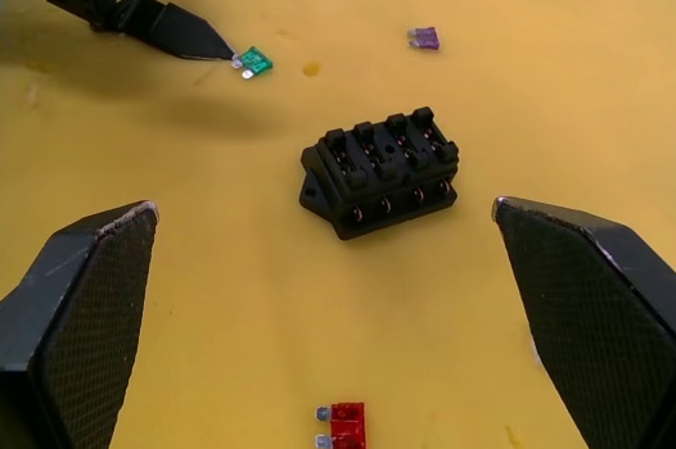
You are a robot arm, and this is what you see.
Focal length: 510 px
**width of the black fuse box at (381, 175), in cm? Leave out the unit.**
4.8

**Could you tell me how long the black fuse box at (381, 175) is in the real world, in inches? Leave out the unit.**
3.0

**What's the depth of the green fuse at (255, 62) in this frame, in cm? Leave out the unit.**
28.9

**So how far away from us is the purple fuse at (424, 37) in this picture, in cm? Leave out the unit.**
31.1

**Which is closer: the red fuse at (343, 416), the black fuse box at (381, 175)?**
red fuse

